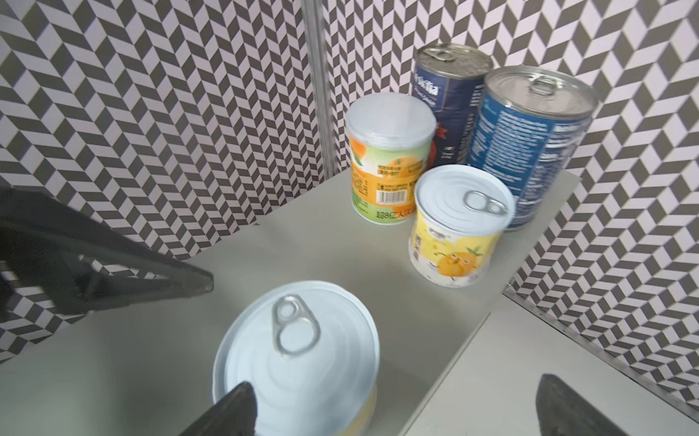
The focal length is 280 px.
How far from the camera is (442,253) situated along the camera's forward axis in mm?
198

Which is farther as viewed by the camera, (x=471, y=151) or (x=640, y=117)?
(x=640, y=117)

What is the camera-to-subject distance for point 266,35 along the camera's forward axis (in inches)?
25.23

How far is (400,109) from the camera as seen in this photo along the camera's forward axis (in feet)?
0.781

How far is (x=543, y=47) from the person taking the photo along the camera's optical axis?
1.241 feet

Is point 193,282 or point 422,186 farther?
point 422,186

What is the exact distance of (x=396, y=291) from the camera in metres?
0.220

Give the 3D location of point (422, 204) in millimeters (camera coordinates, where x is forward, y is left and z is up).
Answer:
(201, -56, 9)

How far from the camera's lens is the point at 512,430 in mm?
408

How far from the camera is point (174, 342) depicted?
20.6 centimetres

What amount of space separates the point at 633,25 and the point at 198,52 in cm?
66.2

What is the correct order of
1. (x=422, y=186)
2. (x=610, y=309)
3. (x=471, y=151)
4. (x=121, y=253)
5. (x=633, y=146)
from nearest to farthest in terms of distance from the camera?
(x=121, y=253)
(x=422, y=186)
(x=471, y=151)
(x=633, y=146)
(x=610, y=309)

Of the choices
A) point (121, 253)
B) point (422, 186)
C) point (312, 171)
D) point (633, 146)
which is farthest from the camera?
point (312, 171)

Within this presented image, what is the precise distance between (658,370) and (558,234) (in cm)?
31.8

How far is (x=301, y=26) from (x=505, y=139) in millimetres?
628

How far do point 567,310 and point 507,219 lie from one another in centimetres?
53.1

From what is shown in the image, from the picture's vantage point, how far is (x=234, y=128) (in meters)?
0.678

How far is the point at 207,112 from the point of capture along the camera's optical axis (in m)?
0.625

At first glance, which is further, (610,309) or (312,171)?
(312,171)

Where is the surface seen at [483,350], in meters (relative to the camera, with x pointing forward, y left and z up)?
(0.505, -0.272, -0.253)

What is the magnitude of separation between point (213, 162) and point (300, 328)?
62.3cm

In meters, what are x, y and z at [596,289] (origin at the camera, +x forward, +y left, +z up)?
(0.457, -0.477, -0.127)

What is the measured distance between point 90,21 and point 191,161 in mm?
228
